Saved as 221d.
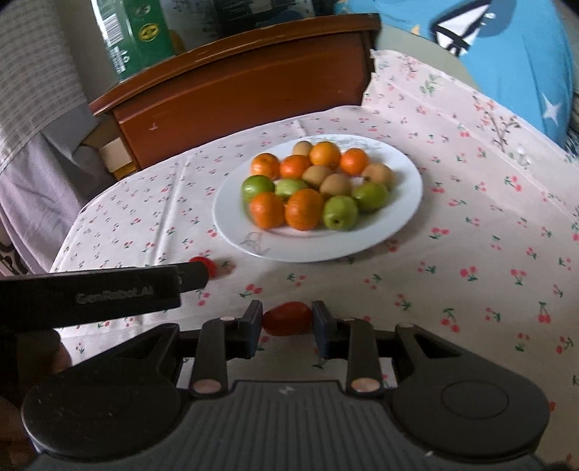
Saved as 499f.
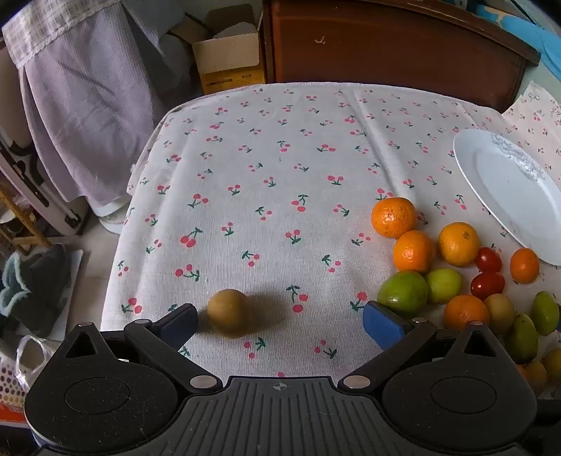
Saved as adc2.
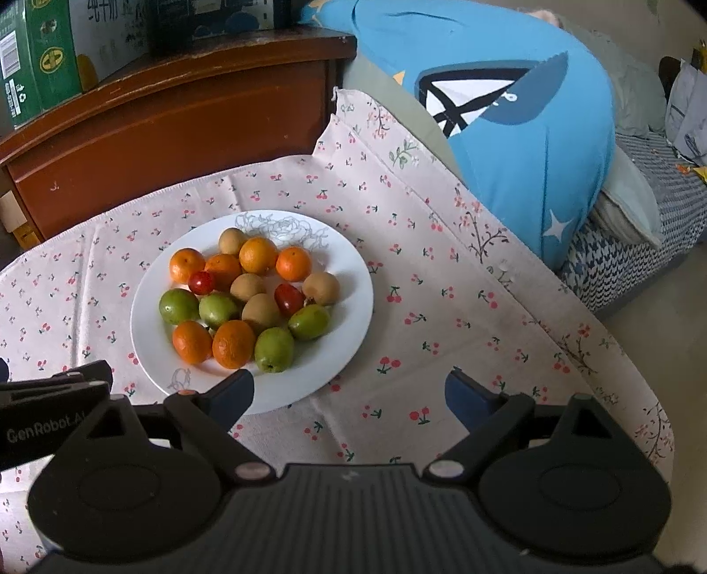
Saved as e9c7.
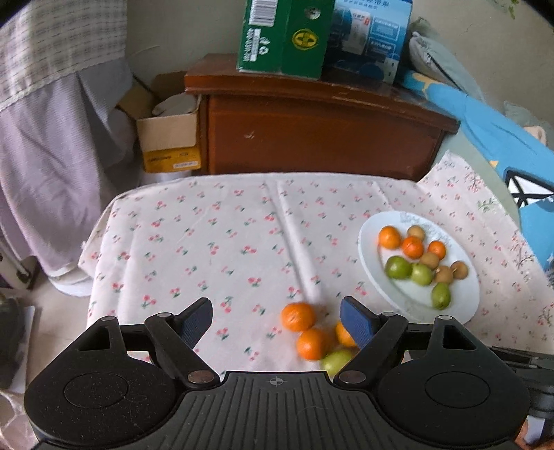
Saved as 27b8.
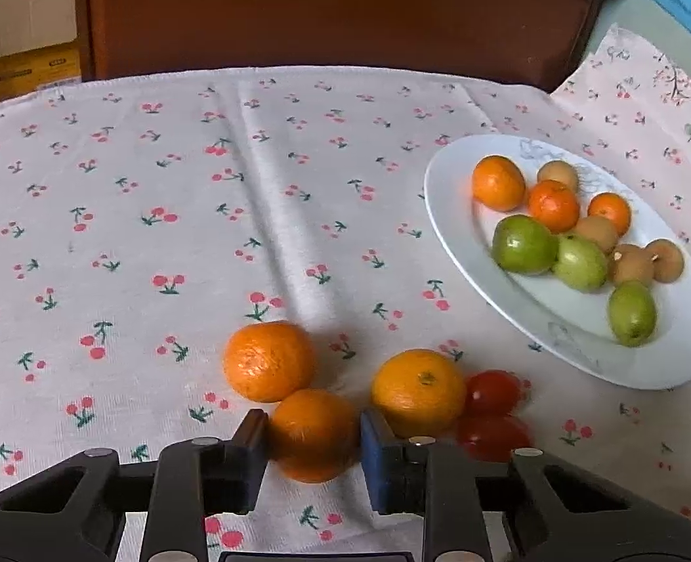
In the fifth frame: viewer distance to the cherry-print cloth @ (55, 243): 0.20 m
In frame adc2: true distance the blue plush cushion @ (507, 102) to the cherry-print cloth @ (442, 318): 0.17 m
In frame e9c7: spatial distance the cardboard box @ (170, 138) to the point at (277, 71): 0.27 m
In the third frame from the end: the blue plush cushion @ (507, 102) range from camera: 0.16 m
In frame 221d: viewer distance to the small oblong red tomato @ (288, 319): 0.13 m
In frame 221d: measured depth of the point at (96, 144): 0.51 m
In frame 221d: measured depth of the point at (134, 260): 0.26 m
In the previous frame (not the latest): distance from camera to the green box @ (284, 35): 0.25 m
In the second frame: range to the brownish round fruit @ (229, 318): 0.13 m
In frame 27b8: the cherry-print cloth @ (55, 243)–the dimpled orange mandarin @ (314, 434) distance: 0.16 m
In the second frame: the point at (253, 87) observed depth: 0.31 m
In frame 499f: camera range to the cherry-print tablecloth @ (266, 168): 0.22 m
